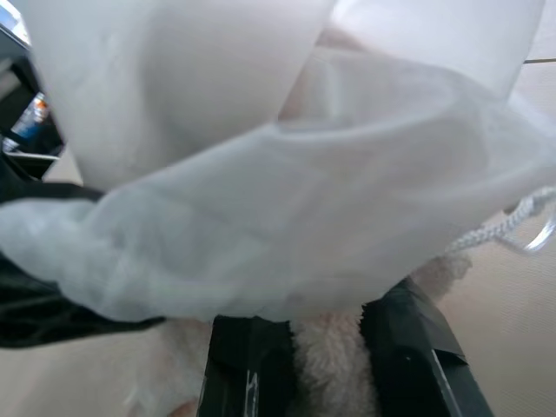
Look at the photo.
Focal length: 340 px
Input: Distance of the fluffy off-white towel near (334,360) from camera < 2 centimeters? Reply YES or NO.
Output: NO
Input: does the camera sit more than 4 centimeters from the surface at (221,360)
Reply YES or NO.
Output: YES
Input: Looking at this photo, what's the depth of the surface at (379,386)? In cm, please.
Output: 5.6 centimeters
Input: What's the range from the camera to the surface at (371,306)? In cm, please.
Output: 6.2 centimeters
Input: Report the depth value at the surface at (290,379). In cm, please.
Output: 5.7 centimeters
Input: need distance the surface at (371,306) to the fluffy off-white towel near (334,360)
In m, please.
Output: 0.012 meters
